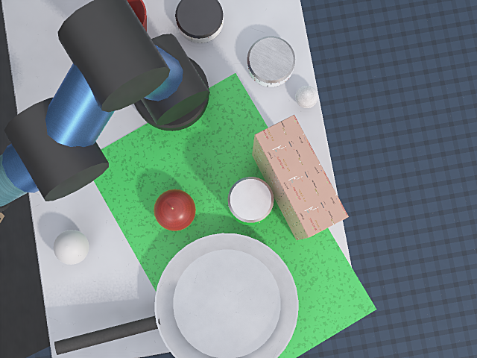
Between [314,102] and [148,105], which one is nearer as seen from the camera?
[148,105]

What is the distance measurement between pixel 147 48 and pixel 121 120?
375 mm

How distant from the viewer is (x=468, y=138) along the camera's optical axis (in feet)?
6.863

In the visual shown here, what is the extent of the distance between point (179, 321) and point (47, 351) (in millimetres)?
1021

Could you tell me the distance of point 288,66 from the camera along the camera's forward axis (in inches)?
46.35

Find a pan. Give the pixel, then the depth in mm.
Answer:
[215, 303], 1162 mm

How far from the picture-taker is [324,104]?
6.902 ft

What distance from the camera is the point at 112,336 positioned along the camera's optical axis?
3.620ft

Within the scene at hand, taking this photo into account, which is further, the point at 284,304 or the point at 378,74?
the point at 378,74

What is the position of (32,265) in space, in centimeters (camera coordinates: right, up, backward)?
(-54.6, -23.0, -178.5)

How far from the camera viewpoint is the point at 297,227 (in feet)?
3.443

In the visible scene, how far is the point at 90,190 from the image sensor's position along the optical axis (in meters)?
1.189

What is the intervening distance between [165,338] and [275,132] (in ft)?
1.308

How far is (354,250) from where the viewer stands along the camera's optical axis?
6.740 ft

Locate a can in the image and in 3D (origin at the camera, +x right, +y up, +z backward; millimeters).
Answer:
[270,61], at (57, 205, -1178)

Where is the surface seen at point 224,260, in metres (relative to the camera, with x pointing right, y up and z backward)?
(-0.024, -0.142, -1.170)

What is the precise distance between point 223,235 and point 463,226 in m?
1.171

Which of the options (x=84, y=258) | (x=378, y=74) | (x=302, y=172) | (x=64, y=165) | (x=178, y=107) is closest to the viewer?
(x=64, y=165)

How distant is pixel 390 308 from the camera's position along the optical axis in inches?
80.12
